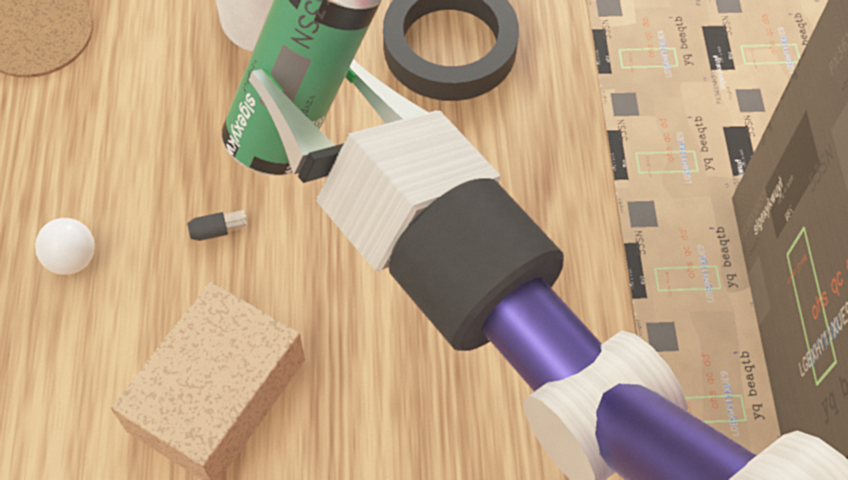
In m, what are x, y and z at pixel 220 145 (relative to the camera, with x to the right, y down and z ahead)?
(-0.156, -0.072, 0.870)

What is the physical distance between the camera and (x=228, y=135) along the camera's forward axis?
0.662 meters

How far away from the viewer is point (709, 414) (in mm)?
1484

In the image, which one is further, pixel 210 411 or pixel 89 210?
pixel 89 210

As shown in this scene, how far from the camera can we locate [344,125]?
0.880 m

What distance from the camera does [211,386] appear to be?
2.380 ft

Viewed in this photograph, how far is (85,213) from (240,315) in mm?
172

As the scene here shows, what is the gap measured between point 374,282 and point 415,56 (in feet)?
0.618

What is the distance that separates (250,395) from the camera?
723 millimetres

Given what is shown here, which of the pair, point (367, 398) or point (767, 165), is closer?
point (367, 398)

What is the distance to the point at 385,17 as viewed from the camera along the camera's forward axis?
35.49 inches

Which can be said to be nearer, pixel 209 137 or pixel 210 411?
pixel 210 411

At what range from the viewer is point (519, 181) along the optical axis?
0.858m

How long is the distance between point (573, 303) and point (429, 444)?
0.481 ft

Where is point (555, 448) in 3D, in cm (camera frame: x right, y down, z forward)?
(6.4, 10.2, 55.5)

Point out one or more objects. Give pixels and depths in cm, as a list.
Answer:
- plug [216,225]: 82.1 cm

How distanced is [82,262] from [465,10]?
0.368 meters

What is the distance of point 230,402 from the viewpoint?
28.36 inches
